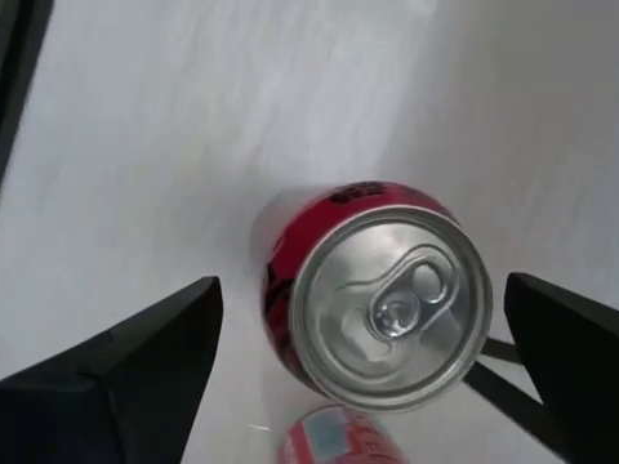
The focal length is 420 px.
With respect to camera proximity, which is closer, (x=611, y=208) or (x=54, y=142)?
(x=54, y=142)

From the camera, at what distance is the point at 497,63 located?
244 mm

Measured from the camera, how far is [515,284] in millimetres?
101

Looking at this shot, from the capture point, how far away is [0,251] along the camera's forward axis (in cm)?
20.5

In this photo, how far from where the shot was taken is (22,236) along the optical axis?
0.676ft

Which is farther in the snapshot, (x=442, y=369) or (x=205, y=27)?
(x=205, y=27)

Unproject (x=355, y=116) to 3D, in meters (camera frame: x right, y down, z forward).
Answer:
(0.025, -0.063, 0.230)

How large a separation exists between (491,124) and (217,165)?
15.9 centimetres

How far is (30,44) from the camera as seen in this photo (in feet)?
0.65

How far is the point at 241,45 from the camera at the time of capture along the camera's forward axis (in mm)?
217

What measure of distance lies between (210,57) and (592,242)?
0.26 meters

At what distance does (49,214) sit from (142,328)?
6.35 inches

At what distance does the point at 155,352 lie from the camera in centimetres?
7.7

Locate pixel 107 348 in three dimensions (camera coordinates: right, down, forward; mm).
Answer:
(-33, 19, 71)

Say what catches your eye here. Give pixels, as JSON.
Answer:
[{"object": "upright red can", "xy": [373, 297]}]

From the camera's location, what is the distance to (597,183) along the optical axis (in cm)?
26.2

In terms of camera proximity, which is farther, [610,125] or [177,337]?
[610,125]
